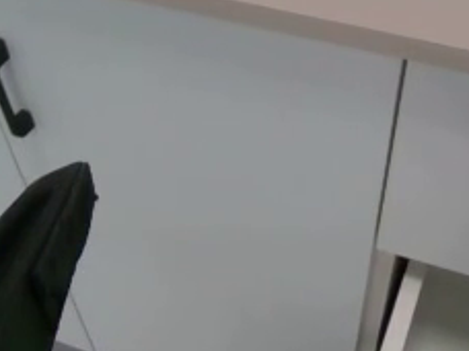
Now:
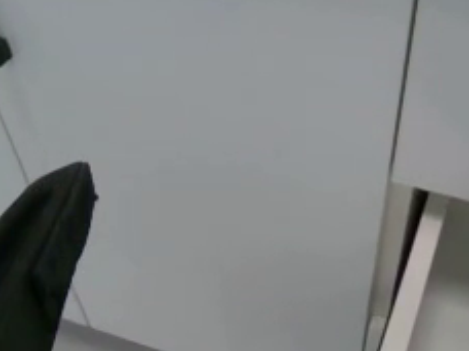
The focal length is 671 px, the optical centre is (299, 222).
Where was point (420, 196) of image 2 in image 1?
[401, 262]
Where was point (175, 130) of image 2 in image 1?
[182, 196]
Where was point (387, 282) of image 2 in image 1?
[373, 328]
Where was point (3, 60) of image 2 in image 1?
[26, 130]
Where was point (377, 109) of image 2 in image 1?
[364, 191]
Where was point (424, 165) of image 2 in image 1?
[407, 236]
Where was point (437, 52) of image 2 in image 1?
[416, 150]
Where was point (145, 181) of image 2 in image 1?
[152, 236]
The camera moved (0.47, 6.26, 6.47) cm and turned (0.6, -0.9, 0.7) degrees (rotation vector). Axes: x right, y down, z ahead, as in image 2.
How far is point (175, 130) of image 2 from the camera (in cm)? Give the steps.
Match in image 1: (182, 196)
Lens distortion: small
With the camera's turn undone = (182, 196) rotated by (-0.6, 0.9, -0.7) degrees = (193, 204)
Disparity in y = 204 - 130 = 74 px
Pixels from centre = 204 - 222 = -18 px
Depth = (focal length * move down - pixels from centre * move ahead) / disparity = (671 * 6.26 - (-18) * 6.47) / 74 = (4200.46 - (-116.46)) / 74 = 4316.92 / 74 = 58.3 cm
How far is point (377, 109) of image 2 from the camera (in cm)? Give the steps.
Match in image 1: (364, 191)
Lens distortion: small
With the camera's turn undone = (364, 191) rotated by (-0.6, 0.9, -0.7) degrees = (374, 197)
Disparity in y = 197 - 109 = 88 px
Pixels from centre = 197 - 222 = -25 px
Depth = (focal length * move down - pixels from centre * move ahead) / disparity = (671 * 6.26 - (-25) * 6.47) / 88 = (4200.46 - (-161.75)) / 88 = 4362.21 / 88 = 49.6 cm
